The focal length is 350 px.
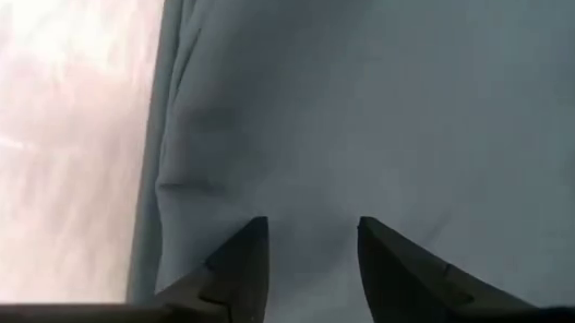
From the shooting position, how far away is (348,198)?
14.0 cm

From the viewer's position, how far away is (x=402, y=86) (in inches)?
5.85

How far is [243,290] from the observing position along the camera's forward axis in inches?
2.68

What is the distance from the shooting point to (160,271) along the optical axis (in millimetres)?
131

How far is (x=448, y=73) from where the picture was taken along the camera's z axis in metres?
0.153

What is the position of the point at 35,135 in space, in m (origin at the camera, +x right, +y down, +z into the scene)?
(-0.096, -0.010, 0.132)

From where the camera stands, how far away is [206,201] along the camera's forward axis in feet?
0.430

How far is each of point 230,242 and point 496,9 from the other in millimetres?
153

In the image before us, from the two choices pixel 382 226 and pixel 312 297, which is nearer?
pixel 382 226

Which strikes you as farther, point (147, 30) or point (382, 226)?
point (147, 30)

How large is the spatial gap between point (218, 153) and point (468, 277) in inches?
3.61

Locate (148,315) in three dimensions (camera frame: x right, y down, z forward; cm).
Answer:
(-1.4, 1.5, 3.4)

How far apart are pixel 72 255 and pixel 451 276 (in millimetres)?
132

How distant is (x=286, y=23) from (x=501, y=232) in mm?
128

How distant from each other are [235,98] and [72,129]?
6.4 centimetres

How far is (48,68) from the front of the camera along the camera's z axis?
134mm

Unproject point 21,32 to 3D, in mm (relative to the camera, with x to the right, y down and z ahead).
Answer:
(-102, -50, 133)

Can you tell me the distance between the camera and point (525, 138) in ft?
0.523

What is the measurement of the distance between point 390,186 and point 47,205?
135 millimetres

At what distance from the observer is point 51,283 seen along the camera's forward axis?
0.130 meters

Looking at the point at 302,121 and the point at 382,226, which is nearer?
the point at 382,226
